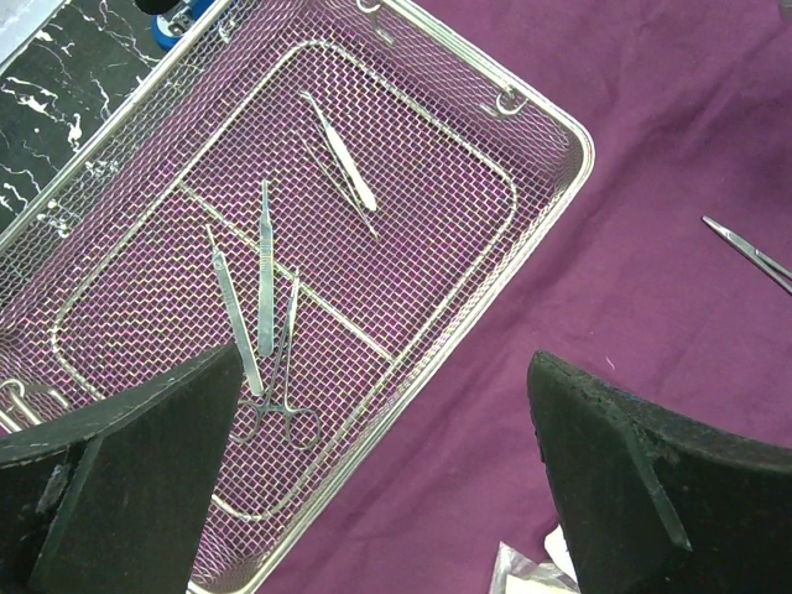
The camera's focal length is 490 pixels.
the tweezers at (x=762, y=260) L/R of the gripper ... right
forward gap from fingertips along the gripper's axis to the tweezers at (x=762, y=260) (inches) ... 6
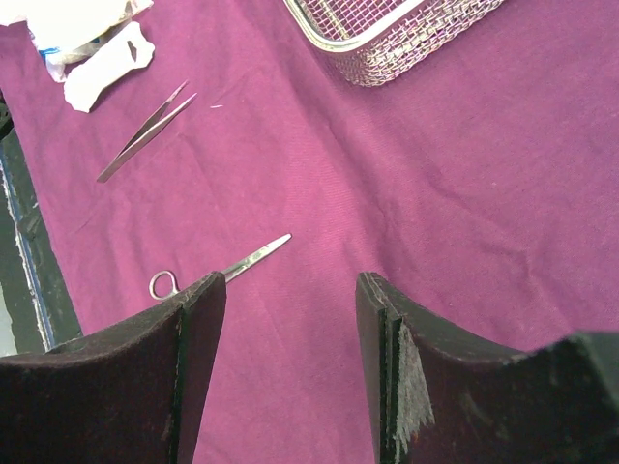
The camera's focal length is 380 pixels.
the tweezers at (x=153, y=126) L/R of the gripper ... left
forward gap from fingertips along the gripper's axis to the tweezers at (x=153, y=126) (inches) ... 8
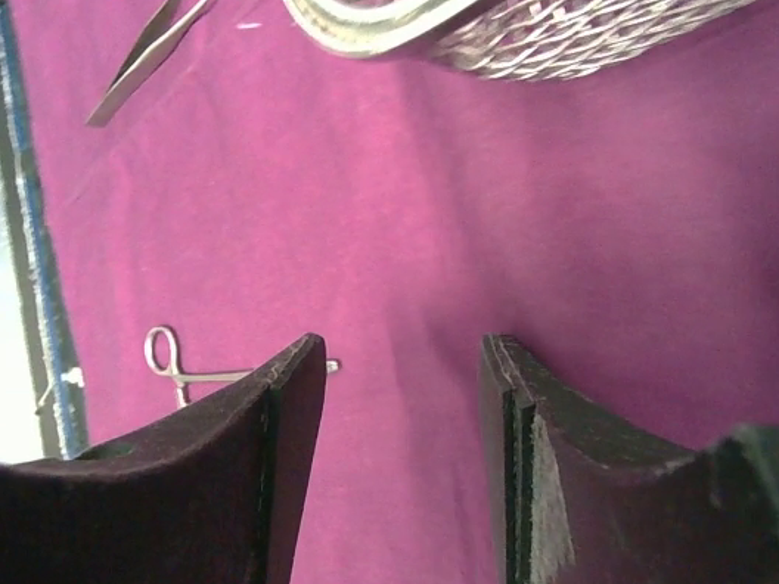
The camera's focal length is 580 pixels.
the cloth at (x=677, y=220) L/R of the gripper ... right
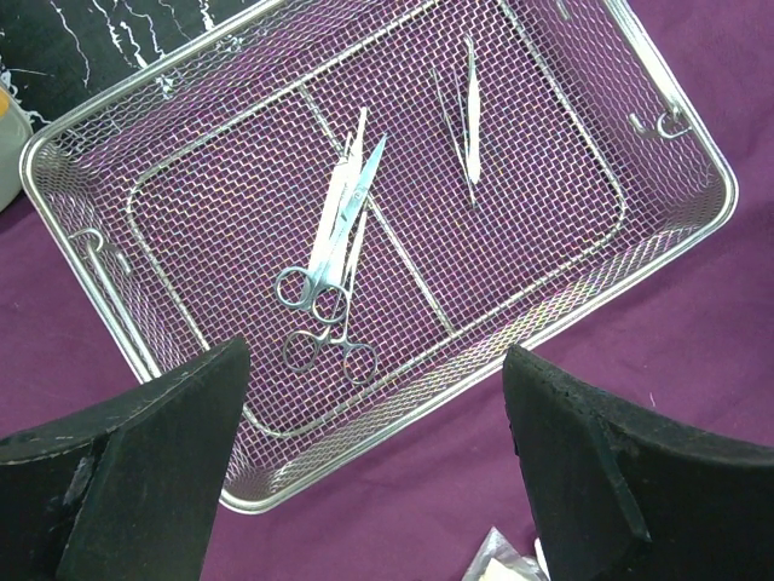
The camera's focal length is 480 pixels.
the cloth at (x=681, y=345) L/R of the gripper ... right
